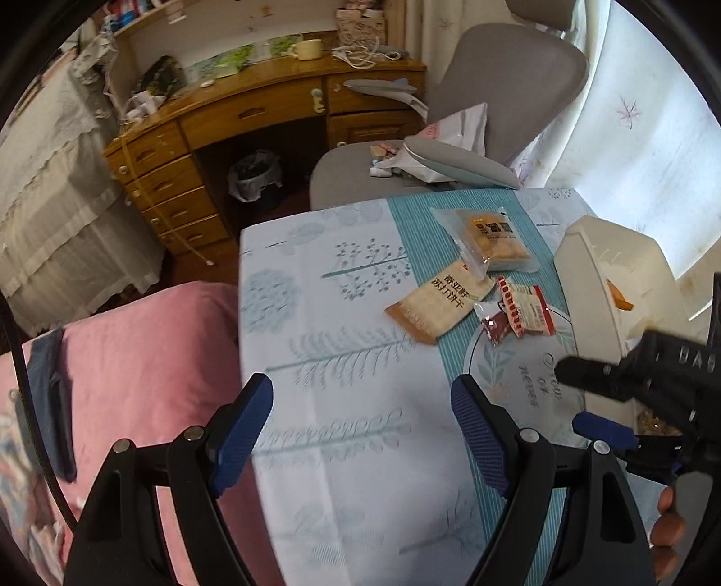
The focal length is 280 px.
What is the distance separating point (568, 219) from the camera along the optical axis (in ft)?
1.255

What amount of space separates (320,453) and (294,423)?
4.0 cm

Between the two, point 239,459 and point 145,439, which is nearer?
point 239,459

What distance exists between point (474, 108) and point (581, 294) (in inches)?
19.08

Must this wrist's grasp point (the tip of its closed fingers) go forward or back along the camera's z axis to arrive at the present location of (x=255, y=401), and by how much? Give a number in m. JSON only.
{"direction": "back", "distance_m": 0.035}

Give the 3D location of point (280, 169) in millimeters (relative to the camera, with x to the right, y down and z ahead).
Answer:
(-385, -675, 1220)

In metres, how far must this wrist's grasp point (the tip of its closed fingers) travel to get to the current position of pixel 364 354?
0.156

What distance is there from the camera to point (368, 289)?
0.322m

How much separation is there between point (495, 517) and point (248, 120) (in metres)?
1.098

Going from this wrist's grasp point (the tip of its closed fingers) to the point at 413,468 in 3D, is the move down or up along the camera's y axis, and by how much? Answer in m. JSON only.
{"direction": "down", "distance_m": 0.121}

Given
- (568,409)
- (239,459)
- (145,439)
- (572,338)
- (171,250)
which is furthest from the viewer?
(171,250)

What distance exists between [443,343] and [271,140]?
1367 mm

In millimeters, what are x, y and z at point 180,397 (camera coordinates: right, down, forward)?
(-303, 156, 383)

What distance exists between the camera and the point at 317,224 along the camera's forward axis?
0.372m

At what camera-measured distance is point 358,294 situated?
319 millimetres

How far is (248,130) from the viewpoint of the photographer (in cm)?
74.6

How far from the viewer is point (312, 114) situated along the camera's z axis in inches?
29.77

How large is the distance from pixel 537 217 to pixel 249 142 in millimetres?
1360

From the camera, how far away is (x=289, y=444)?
243 millimetres

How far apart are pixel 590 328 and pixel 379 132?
942 mm

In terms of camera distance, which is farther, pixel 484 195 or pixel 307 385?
pixel 484 195

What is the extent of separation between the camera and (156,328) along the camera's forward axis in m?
0.437

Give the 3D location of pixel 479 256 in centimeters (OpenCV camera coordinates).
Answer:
(13.6, -5.6, 28.9)

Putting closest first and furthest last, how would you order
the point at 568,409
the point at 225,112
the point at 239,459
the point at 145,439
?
the point at 239,459
the point at 568,409
the point at 145,439
the point at 225,112

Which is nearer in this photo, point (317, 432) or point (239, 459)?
point (239, 459)

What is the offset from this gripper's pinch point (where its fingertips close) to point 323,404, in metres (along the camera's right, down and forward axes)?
(-0.034, 0.063, 0.132)

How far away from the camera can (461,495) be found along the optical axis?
0.212m
